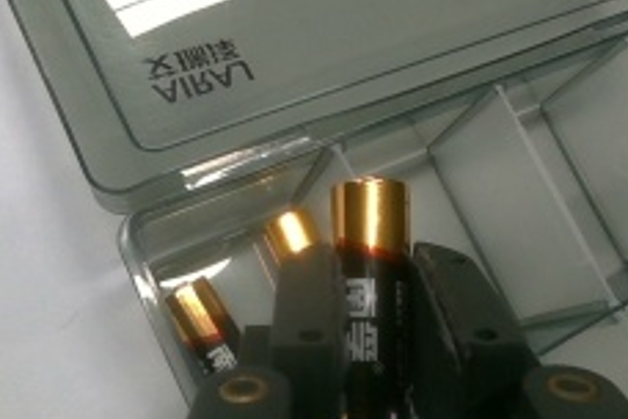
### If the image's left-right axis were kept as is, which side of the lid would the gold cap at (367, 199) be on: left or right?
right

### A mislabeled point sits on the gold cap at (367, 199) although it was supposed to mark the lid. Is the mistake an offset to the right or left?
right

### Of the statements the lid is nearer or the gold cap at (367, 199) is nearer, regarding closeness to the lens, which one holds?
the gold cap is nearer

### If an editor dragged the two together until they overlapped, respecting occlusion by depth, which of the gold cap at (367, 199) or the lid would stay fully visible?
the gold cap

